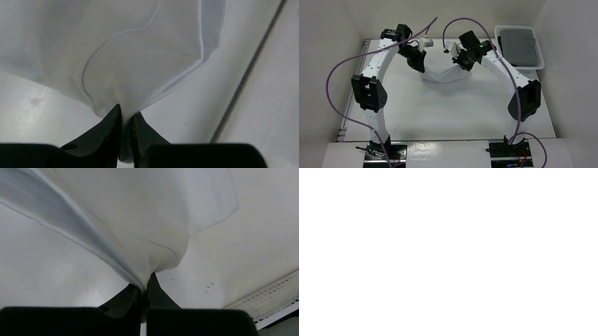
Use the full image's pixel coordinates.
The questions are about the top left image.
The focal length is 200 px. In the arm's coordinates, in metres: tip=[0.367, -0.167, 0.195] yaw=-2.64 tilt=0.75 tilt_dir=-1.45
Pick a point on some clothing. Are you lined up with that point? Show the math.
Clothing: at (124, 27)
Going straight down, the gripper lands at: (125, 107)
Gap right in the picture ~ 0.048 m
Gap up in the picture ~ 0.071 m
Picture right, in the arm's axes = (cos(yaw), sin(yaw)) = (cos(-2.64), sin(-2.64)) = (-0.877, -0.481)
Picture up, in the arm's axes = (-sin(yaw), cos(yaw)) = (0.481, -0.877)
Move = gap right * picture right + gap up * picture up = 0.048 * (-0.877, -0.481) + 0.071 * (0.481, -0.877) = (-0.008, -0.085) m
Goal = tip + move = (0.367, -0.167) + (-0.008, -0.085) = (0.359, -0.252) m
Distance to move = sqrt((-0.008)**2 + (-0.085)**2) = 0.085 m
Lined up (within 0.02 m)? 0.085 >= 0.02, so no
